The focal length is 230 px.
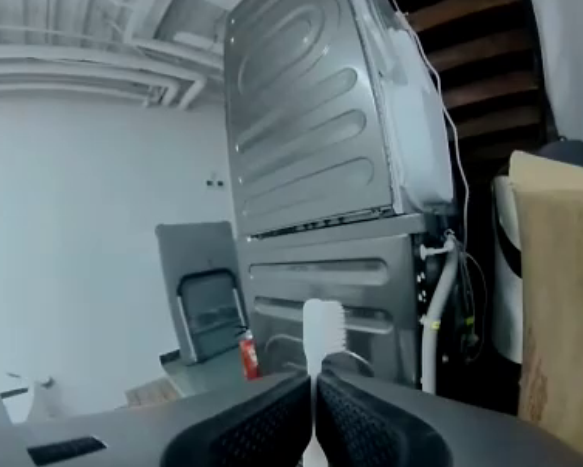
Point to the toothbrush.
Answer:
[323,331]

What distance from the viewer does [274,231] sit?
0.576 meters

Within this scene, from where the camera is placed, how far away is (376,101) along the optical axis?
368 millimetres

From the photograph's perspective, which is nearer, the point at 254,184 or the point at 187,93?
the point at 254,184

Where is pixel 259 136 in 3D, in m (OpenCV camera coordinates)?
(-0.085, -0.245, 0.579)

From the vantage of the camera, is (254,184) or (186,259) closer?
(254,184)

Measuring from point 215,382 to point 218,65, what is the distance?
220.4 centimetres

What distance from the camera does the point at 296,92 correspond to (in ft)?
1.592

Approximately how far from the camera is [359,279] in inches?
16.02

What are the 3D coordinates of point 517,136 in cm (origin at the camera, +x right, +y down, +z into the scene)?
(158.7, -74.8, 117.5)

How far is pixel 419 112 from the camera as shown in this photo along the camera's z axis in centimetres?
35.5

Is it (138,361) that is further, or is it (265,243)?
(138,361)

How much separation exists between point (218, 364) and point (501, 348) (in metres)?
1.706

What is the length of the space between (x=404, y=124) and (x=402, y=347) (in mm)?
395

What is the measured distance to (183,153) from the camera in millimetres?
1978

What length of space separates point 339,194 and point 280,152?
0.189m

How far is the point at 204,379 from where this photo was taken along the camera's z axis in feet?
4.425

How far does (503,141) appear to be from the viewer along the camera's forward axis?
125.9 centimetres
